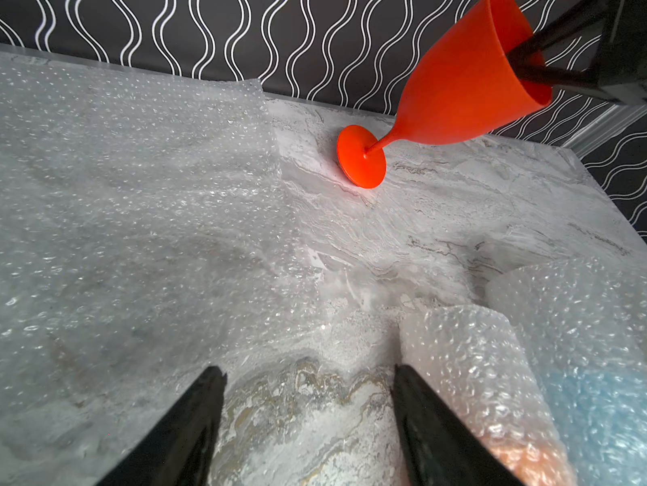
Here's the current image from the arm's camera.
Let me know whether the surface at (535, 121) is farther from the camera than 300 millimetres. yes
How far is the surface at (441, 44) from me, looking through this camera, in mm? about 223 millimetres
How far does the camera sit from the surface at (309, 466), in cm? about 19.2 centimetres
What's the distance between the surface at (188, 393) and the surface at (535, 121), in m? about 0.718 metres
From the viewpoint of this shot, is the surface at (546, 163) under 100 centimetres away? yes
